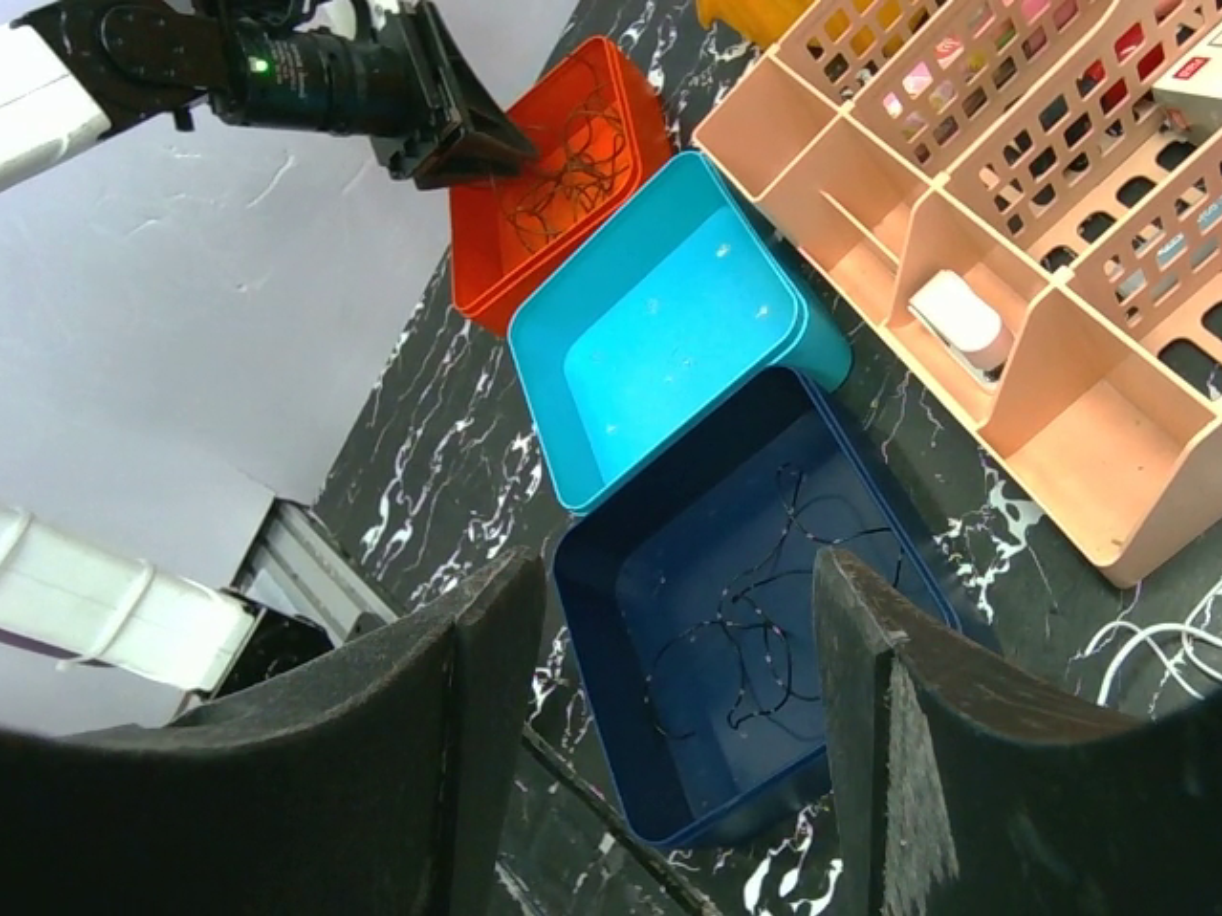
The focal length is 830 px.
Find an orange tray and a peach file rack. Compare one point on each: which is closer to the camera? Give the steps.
Orange tray: pixel (588, 115), depth ~ 69.6 cm
Peach file rack: pixel (943, 134), depth ~ 46.0 cm
Comparison: 46.0 < 69.6
Answer: peach file rack
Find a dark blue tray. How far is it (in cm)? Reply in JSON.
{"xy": [712, 779], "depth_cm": 43.0}
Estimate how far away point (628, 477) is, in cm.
46.1
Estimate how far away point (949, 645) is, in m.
0.096
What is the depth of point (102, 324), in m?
0.658
